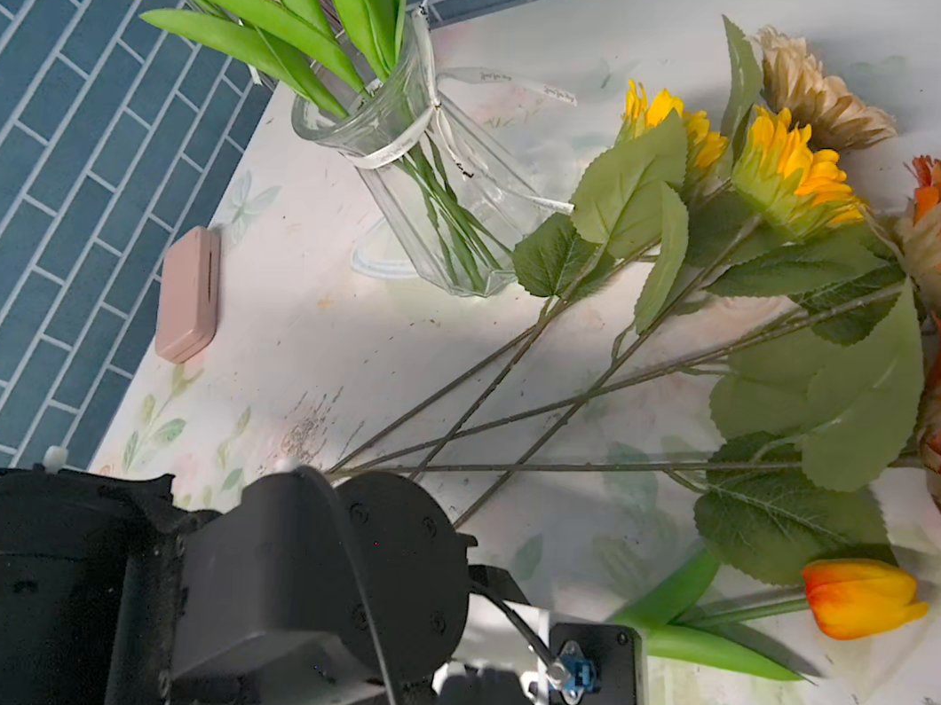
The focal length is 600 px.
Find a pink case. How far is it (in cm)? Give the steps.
Position in the image: (188, 308)
Opposite edges: (182, 361), (197, 228)
Span in the image = √((197 − 182)² + (361 − 228)²) = 134 px
Real span ≈ 15.8 cm
Depth = focal length × real span ÷ span in the image = 600 × 15.8 ÷ 134 = 70.7 cm
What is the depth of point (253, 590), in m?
0.16
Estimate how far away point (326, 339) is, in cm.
56.1
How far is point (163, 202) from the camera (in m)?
0.79
